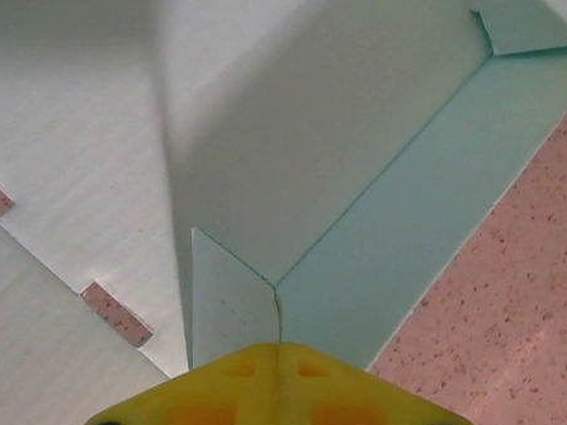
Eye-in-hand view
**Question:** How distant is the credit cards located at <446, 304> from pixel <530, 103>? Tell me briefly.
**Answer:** The camera can't see the credit cards from here.

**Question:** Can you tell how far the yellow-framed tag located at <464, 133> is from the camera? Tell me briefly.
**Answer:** This photo doesn't show any yellow-framed tag.

